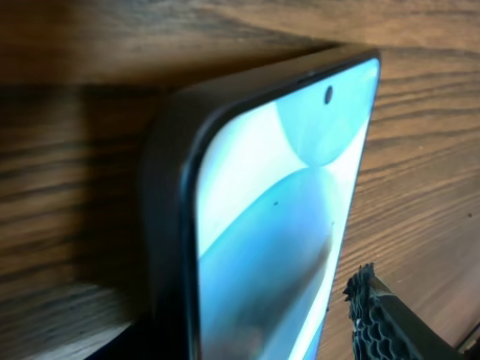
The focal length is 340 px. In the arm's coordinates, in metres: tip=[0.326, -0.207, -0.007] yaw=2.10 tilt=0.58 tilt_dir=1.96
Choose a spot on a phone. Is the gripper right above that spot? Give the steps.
Phone: at (254, 147)
Going straight down, the gripper lands at: (239, 265)
Gap right in the image: about -0.007 m (measured in the arm's xy plane; from this camera angle, the point appears right of the landing spot)
Gap up in the image: about 0.050 m
Image right, in the arm's axes = (cos(yaw), sin(yaw)) = (cos(2.10), sin(2.10)) = (-0.505, 0.863)
Image up, in the arm's axes = (-sin(yaw), cos(yaw)) = (-0.863, -0.505)
Move = gap right * image right + gap up * image up = -0.007 * (-0.505, 0.863) + 0.050 * (-0.863, -0.505) = (-0.040, -0.031) m
Target = tip + move = (0.326, -0.207) + (-0.040, -0.031) = (0.286, -0.238) m
Distance to move = sqrt((-0.040)^2 + (-0.031)^2) = 0.051 m
Lined up (within 0.02 m)? 0.051 >= 0.02, so no
